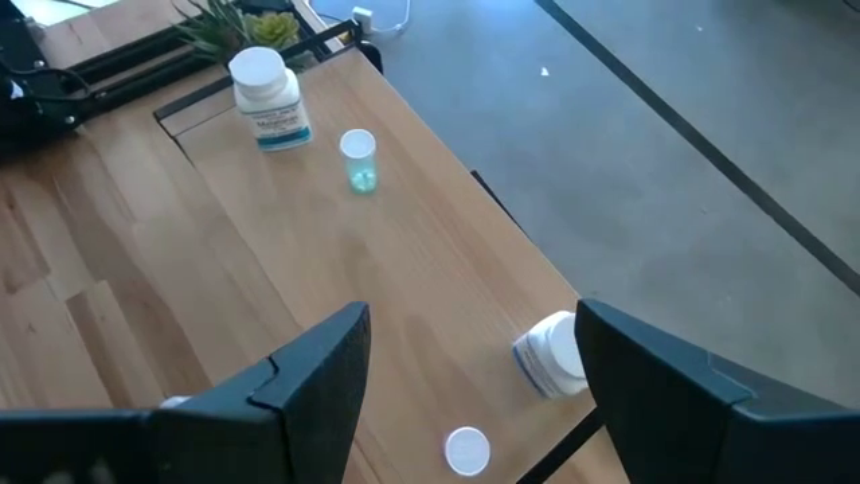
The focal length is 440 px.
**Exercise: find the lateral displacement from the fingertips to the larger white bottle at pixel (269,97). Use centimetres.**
Left by 14.1 centimeters.

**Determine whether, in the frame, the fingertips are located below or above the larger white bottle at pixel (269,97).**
Below.

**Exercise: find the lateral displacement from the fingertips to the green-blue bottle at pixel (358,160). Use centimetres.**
Left by 7.2 centimeters.

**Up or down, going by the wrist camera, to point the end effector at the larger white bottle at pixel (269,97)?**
Up.

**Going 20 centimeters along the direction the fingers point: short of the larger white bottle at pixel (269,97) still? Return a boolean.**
True

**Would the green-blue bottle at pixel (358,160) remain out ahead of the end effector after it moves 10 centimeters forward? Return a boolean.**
True

